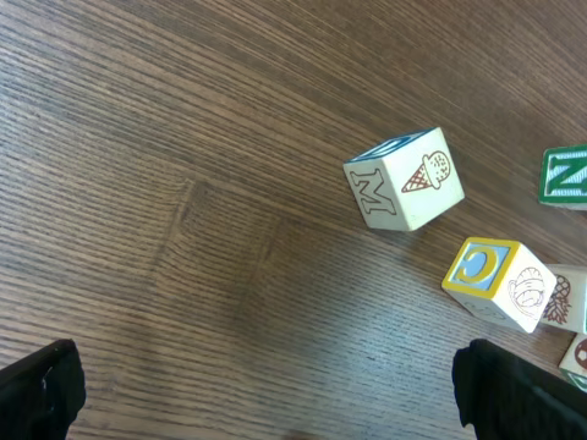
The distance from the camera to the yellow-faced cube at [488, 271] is 0.177 m.
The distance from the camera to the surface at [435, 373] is 0.195 m.
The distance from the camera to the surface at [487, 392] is 0.089 m.
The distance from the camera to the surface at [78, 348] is 0.131 m.
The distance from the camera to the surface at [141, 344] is 0.139 m.
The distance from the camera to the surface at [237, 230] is 0.152 m.
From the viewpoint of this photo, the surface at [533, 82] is 0.217 m away.
